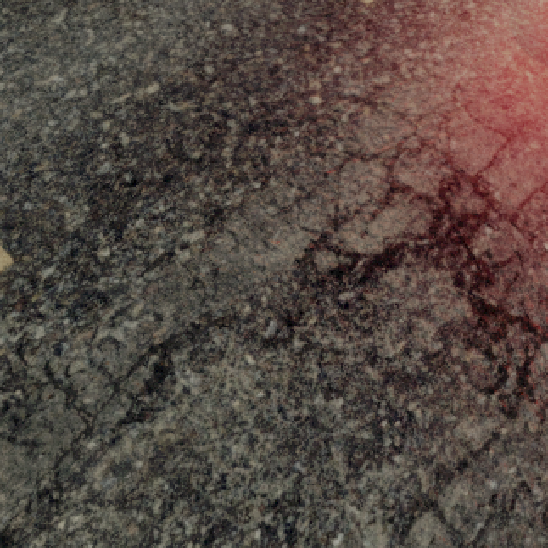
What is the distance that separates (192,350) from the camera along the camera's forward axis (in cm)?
341

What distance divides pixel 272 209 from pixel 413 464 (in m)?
1.81

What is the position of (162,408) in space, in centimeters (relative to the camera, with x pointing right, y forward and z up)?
(-61, 329, -73)

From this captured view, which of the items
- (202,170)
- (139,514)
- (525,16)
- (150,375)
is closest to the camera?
(139,514)

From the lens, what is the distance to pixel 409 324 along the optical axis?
3514 mm

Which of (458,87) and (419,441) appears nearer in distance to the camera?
(419,441)

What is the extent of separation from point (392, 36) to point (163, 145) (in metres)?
2.18

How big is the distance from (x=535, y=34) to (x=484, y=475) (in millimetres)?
3711

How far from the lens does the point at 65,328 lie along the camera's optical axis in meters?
3.43

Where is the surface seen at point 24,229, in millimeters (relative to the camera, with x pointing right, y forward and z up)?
(-1581, 3649, 312)

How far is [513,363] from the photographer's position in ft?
11.4

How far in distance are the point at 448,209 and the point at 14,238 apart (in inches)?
115

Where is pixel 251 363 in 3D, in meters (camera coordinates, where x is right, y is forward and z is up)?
(-0.11, 3.39, -0.51)

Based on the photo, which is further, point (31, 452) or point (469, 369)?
point (469, 369)

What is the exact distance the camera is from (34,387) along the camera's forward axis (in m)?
3.31

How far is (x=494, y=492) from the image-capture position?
322cm

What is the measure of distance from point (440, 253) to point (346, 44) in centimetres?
198

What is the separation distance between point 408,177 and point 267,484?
2223 mm

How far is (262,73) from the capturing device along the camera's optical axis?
4181 millimetres

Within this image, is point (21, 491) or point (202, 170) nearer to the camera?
point (21, 491)

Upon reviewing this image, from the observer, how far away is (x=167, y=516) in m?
3.11

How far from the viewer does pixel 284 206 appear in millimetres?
3767

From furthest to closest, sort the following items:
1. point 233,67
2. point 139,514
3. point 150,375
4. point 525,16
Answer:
point 525,16 → point 233,67 → point 150,375 → point 139,514
